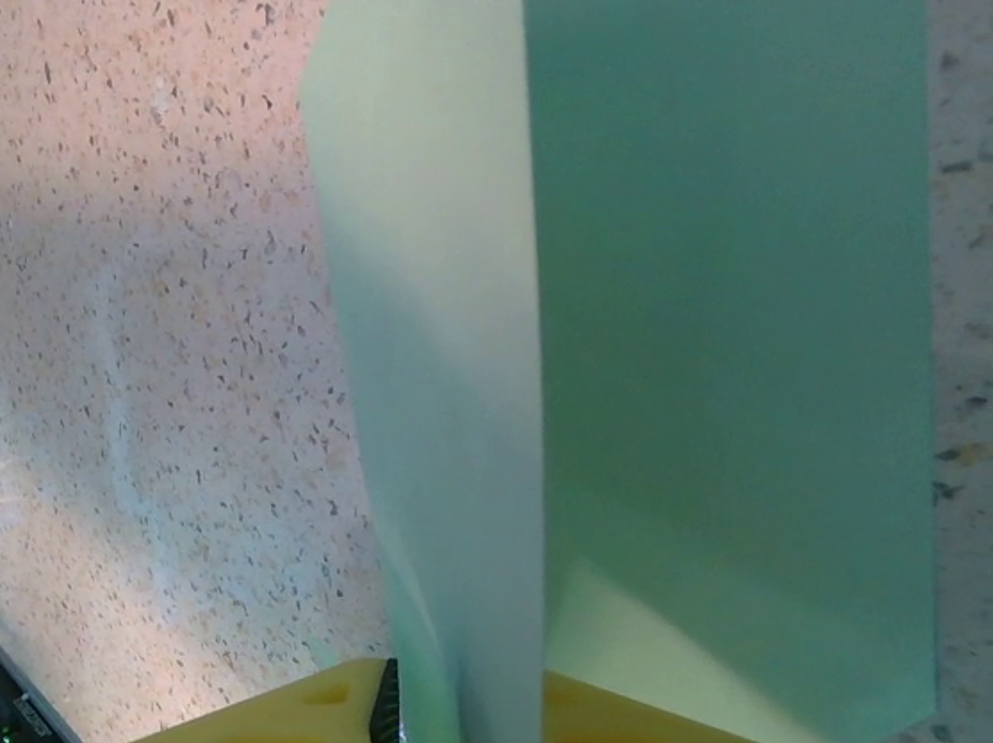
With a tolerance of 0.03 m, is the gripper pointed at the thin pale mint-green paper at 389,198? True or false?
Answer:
False
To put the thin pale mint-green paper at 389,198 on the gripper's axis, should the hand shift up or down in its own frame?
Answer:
Up
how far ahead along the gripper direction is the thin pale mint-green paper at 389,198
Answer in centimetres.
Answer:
Roughly 3.9 cm
